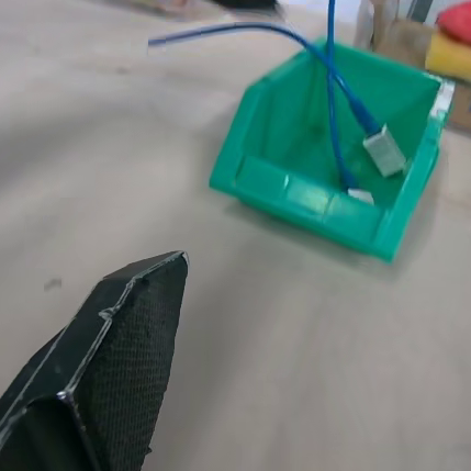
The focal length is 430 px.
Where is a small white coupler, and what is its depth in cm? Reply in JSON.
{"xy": [385, 153], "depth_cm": 32.3}
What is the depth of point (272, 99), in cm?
27.3
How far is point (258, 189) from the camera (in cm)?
26.2
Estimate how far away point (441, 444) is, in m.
0.187
